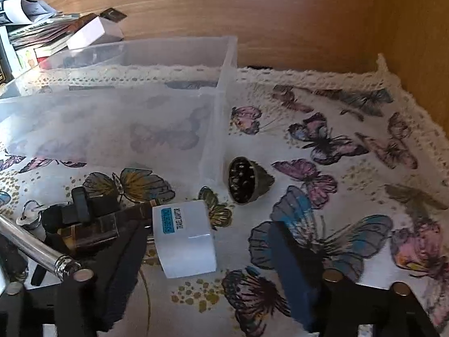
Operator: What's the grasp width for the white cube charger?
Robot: 2.8 centimetres.
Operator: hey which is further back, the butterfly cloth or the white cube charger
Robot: The butterfly cloth.
